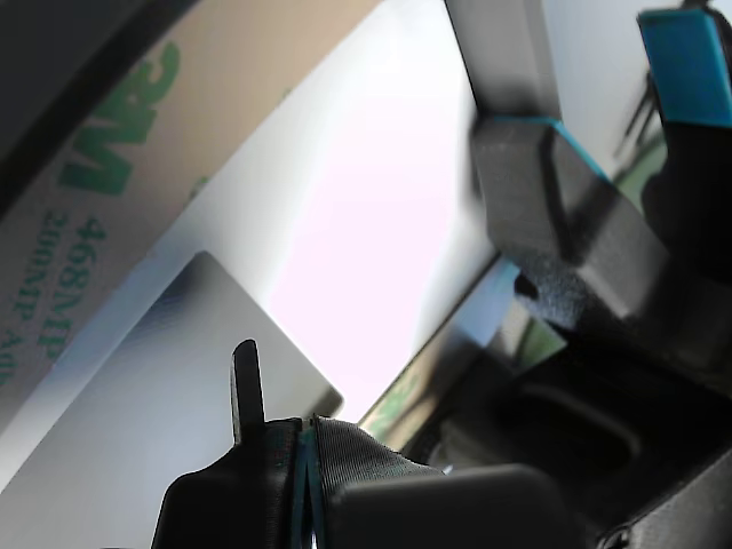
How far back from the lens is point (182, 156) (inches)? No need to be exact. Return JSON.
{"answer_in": 4}
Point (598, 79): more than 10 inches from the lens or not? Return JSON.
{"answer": true}
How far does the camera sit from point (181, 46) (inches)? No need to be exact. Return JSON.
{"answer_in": 4}
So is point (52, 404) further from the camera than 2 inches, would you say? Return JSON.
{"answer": true}
